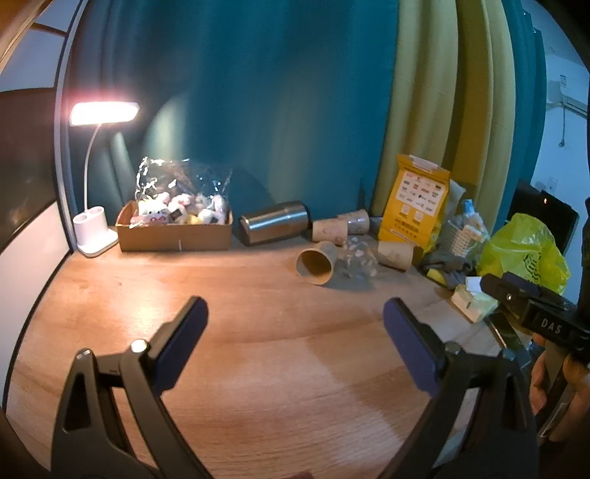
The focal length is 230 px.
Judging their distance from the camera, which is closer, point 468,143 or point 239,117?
point 239,117

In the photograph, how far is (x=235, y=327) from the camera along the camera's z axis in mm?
304

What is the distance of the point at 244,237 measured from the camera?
497 mm

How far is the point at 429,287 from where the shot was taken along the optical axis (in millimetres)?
446

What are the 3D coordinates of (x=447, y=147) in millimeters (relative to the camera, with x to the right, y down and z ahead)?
(545, -322, 617)

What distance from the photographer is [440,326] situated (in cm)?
34.0

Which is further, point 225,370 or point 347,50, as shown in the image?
point 347,50

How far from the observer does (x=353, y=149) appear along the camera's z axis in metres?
0.563

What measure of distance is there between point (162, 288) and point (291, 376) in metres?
0.256

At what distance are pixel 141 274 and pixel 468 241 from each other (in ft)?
2.444

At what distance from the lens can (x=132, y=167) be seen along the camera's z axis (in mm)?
392

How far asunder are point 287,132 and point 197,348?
18.82 inches

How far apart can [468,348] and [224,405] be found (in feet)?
1.356

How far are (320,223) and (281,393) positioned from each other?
401 mm

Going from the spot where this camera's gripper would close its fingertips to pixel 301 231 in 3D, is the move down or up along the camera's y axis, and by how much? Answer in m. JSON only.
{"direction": "up", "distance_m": 0.051}

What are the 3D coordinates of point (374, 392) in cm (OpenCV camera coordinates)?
(10.7, 20.2, 23.1)

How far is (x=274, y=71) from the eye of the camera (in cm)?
40.0

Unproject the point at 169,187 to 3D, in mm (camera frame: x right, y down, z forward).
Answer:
(-261, -107, 418)

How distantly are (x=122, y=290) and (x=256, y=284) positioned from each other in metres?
0.248

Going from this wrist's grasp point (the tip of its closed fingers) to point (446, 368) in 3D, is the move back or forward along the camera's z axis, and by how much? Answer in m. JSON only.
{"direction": "back", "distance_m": 0.074}

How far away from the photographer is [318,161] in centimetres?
55.3

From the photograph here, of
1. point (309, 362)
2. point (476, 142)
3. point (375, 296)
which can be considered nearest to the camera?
point (309, 362)

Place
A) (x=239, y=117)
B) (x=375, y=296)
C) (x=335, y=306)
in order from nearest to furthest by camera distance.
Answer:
(x=335, y=306)
(x=375, y=296)
(x=239, y=117)

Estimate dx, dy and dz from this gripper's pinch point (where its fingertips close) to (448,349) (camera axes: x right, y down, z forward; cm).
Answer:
(5.9, 0.7, -6.8)

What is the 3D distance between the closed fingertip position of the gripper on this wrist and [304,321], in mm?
227

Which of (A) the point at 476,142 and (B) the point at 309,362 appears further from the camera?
(A) the point at 476,142

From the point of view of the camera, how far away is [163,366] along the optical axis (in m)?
0.061
